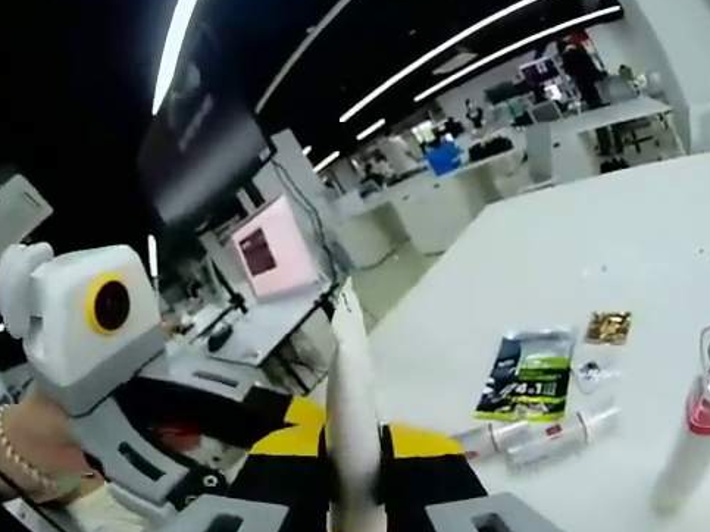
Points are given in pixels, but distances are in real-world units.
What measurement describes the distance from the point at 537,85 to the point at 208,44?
5.059 m

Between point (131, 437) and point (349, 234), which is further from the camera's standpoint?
point (349, 234)

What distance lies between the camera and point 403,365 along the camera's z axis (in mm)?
523

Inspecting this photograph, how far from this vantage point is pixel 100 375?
9.9 cm

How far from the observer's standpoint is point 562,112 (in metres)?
3.000

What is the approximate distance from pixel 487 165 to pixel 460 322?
2414mm

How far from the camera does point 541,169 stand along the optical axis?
1737 millimetres

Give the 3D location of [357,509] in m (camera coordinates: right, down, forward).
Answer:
(0.001, 0.077, 0.077)

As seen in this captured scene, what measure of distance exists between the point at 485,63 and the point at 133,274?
19.444 ft

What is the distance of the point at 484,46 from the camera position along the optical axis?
406.7 cm

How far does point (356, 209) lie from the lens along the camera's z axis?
3758mm

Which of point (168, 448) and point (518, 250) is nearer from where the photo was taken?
point (168, 448)

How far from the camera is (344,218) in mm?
3824

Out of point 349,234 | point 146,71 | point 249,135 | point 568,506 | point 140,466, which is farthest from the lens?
point 349,234

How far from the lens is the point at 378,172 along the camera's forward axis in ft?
16.072

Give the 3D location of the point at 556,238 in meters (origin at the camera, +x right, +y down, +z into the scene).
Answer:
(0.452, -0.069, 0.596)

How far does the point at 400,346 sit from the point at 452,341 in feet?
0.383

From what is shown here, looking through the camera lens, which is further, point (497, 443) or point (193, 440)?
point (497, 443)

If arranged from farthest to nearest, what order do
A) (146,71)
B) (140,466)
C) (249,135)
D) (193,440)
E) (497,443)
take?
(146,71), (249,135), (497,443), (193,440), (140,466)

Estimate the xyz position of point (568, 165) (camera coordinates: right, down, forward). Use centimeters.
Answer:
(148.1, -73.8, 172.9)

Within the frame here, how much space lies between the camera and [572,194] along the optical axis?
755mm

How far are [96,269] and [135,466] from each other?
85 mm

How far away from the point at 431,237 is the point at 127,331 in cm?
303.2
